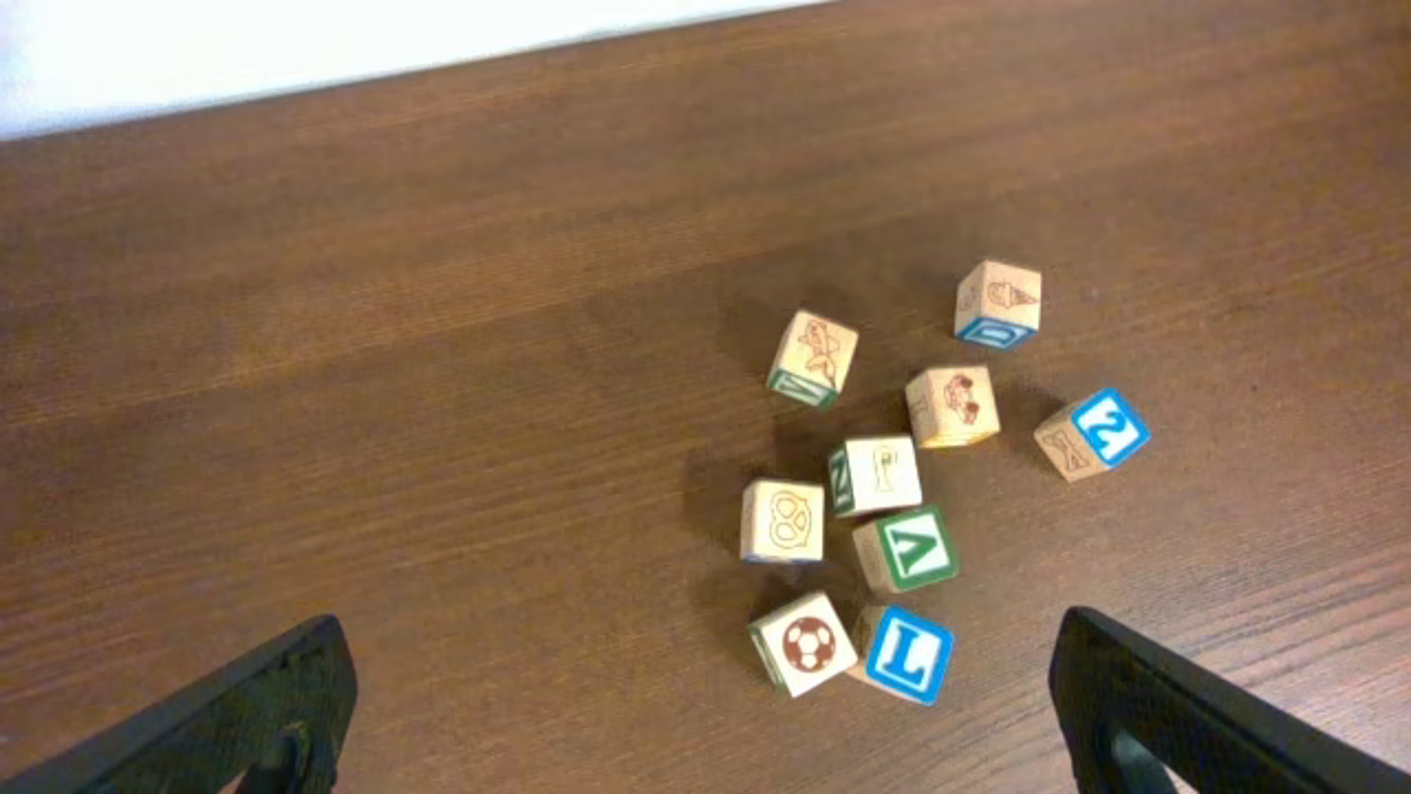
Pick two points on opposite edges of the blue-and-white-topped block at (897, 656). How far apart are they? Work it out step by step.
Actual size: about 3.0 cm
Edges: (885, 688), (914, 617)
Apparent size = sqrt((914 - 885)^2 + (688 - 617)^2) = 77 px
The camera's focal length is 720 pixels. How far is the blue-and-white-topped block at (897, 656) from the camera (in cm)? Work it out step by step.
Depth = focal length * actual size / apparent size = 720 * 3.0 / 77 = 28.1 cm
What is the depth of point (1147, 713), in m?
0.075
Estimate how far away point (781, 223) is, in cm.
37.5
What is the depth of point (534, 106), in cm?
37.7
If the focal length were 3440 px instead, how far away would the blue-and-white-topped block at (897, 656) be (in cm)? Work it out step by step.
Depth = focal length * actual size / apparent size = 3440 * 3.0 / 77 = 134.0 cm
